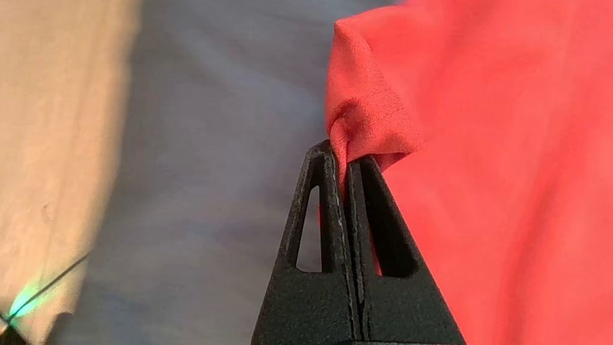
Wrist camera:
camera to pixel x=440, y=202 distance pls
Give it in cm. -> 17.1 cm
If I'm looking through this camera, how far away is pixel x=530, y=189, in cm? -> 18.1 cm
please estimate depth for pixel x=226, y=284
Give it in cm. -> 18.6 cm
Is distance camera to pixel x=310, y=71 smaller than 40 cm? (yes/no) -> yes
